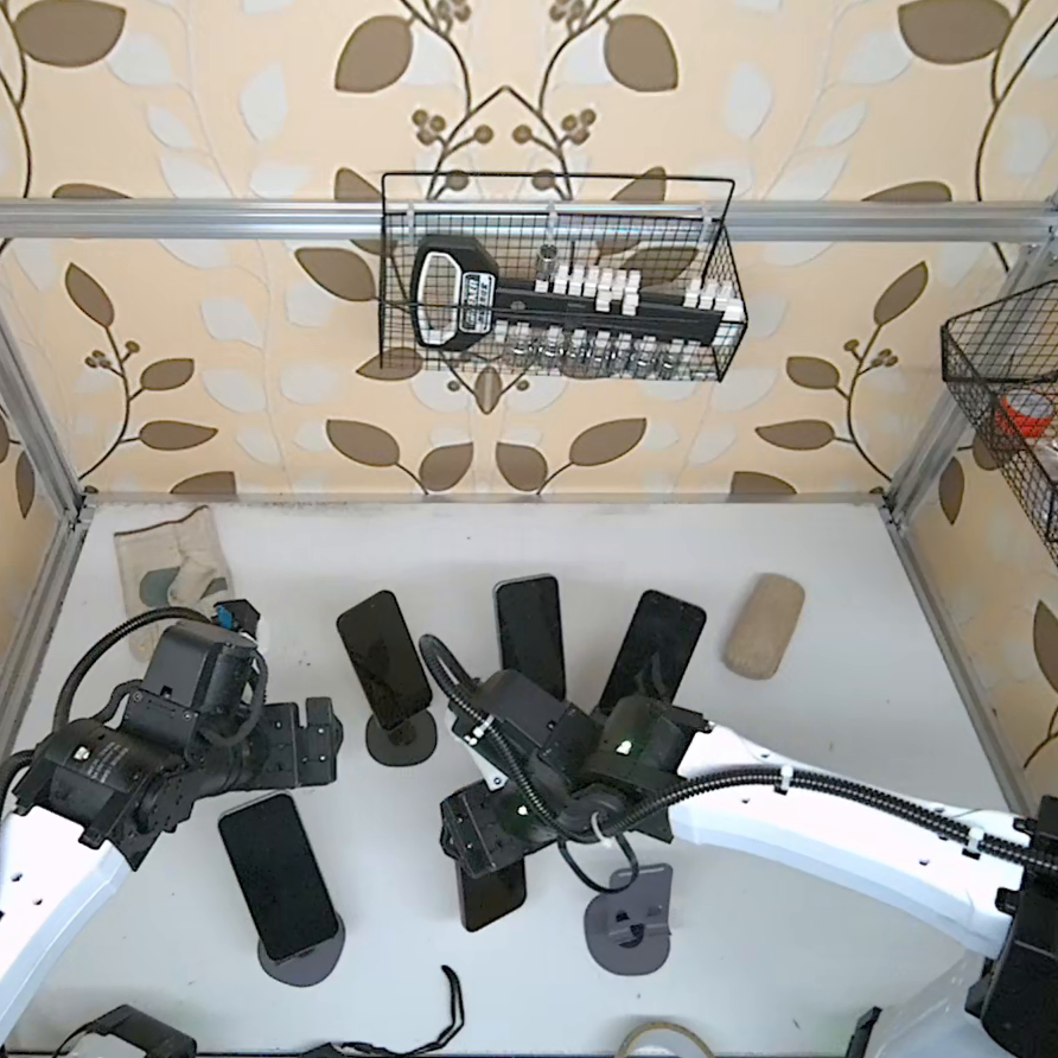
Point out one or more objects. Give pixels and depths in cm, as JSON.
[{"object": "black tool in basket", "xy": [457, 298], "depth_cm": 85.6}]
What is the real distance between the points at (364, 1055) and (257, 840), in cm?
21.9
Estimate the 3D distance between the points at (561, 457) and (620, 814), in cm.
75.2
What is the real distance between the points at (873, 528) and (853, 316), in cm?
31.9
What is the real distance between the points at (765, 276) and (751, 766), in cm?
69.2
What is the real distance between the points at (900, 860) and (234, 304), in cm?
88.5
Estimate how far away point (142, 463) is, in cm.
121.5
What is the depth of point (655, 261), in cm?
95.5
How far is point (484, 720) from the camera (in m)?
0.59
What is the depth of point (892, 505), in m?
1.24
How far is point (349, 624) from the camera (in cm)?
89.3
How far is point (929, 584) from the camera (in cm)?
119.3
